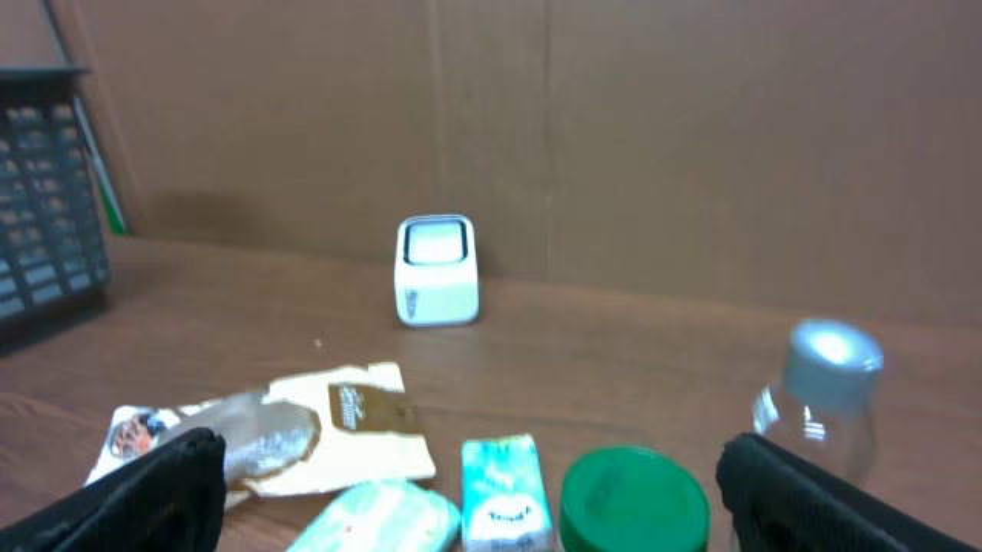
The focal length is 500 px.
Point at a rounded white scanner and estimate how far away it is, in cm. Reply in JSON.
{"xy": [438, 293], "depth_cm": 52.8}
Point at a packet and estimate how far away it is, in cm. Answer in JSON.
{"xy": [507, 503], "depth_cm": 29.4}
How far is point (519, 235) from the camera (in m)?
0.635
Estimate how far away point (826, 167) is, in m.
0.484
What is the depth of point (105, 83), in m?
0.811
